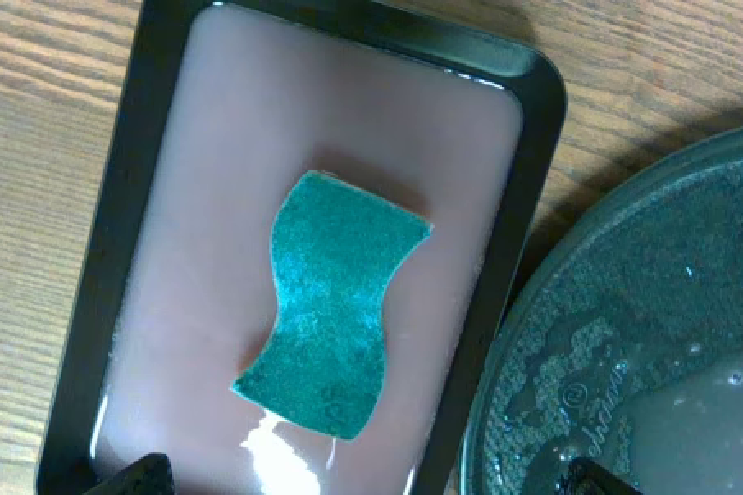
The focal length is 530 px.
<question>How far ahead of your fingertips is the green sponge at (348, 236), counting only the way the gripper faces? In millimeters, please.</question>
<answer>166 mm more.</answer>
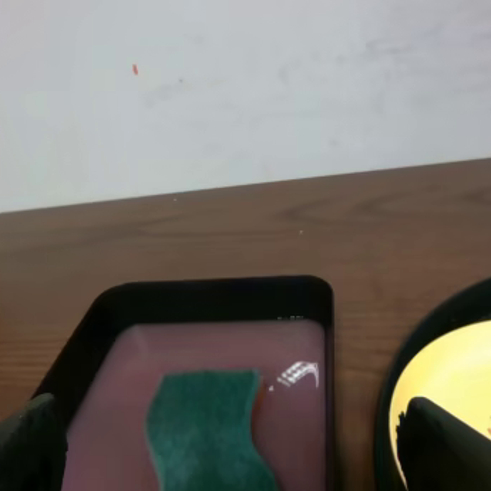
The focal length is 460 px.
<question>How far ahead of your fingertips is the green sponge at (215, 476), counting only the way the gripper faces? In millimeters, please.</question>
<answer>91 mm more.</answer>
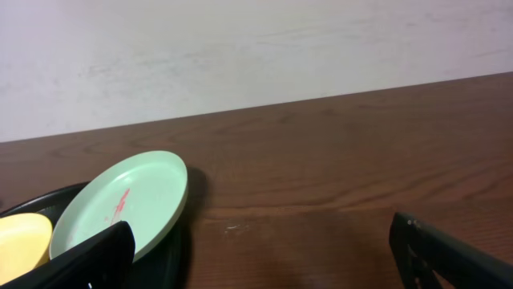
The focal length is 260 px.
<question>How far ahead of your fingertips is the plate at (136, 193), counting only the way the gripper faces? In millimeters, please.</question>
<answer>233 mm more.</answer>
